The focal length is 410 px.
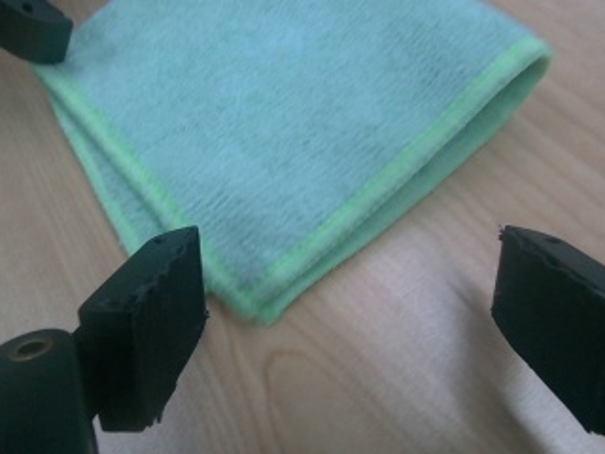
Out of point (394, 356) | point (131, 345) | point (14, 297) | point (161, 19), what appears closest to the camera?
point (131, 345)

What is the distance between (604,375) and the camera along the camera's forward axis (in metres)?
0.06

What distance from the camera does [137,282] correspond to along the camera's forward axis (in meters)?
0.07

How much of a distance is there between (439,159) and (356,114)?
30 millimetres

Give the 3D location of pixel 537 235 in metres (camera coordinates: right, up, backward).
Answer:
(0.049, -0.002, -0.083)

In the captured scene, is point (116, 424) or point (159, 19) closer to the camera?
point (116, 424)

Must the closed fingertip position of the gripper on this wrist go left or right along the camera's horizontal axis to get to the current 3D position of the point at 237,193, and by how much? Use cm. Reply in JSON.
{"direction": "left", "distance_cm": 3.1}

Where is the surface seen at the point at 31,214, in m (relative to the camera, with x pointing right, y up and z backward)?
(-0.093, 0.004, -0.143)

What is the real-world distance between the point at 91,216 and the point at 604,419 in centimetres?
14.5

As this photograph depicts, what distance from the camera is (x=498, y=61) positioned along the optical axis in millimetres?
116

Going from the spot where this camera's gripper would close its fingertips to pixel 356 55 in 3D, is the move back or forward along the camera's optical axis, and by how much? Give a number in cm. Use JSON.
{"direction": "forward", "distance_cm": 2.5}

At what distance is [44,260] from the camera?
0.13 m

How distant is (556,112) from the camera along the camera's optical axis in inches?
5.35

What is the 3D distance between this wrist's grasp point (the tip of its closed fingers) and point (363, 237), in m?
0.01

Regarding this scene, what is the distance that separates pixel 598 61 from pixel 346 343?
0.14 m

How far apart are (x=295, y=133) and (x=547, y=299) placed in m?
0.09

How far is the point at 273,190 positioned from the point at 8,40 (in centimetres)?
9.8

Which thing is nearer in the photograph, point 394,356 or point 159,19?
point 394,356

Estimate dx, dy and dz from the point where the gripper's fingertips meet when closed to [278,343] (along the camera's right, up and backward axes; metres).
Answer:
(-0.018, -0.026, -0.001)

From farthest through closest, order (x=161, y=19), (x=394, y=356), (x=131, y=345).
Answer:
(x=161, y=19) → (x=394, y=356) → (x=131, y=345)

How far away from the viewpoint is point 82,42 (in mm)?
164

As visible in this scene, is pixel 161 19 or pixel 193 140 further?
pixel 161 19

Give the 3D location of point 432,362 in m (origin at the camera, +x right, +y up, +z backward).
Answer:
(0.034, -0.035, -0.106)

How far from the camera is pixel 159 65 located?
0.503 feet

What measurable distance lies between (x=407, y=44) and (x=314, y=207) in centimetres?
6.2

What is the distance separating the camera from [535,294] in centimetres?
7.8

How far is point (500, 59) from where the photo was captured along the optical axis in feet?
0.38
